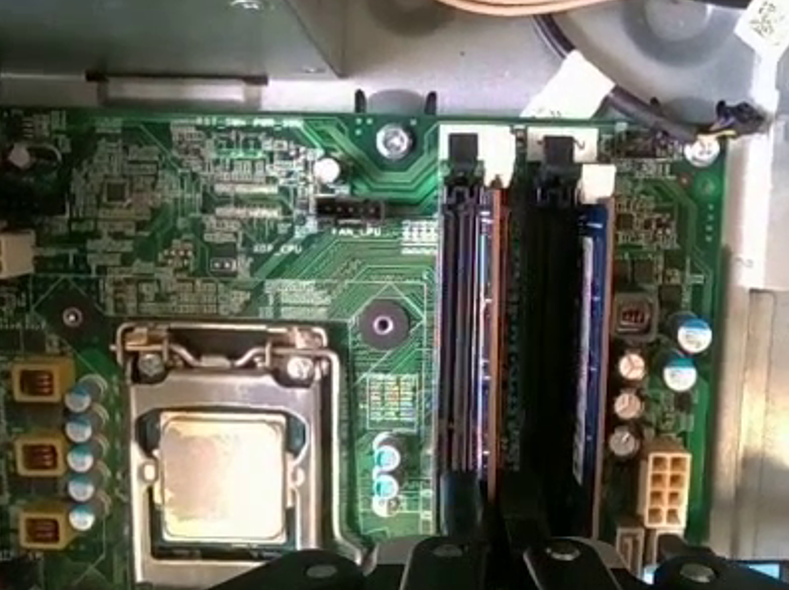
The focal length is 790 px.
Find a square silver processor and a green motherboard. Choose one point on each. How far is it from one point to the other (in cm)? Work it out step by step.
Square silver processor: at (223, 460), depth ≈ 18.8 cm
Green motherboard: at (121, 357), depth ≈ 18.6 cm
Difference in the image plane ≈ 3.4 cm
Depth difference = 18.8 - 18.6 = 0.2 cm
Distance = √(difference in the image plane² + depth difference²) = √(3.4² + 0.2²) = 3.4 cm
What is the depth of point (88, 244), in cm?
18.6
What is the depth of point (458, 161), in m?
0.169
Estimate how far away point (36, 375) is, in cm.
18.4
